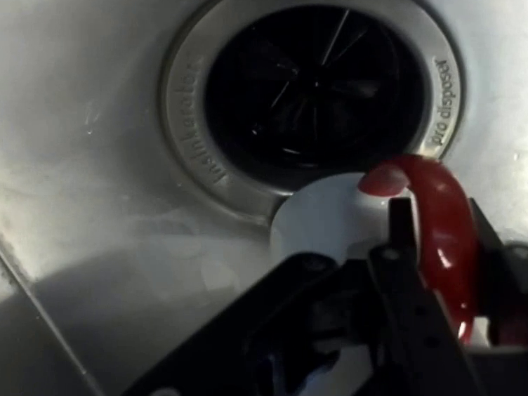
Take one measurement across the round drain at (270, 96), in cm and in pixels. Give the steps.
Actual size ≈ 10.9 cm
Endpoints: (167, 135), (443, 33)
Size in the image = √((443 − 167)² + (135 − 33)²) = 294 px
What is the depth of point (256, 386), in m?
0.090
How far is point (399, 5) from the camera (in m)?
0.174
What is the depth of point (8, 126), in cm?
18.7
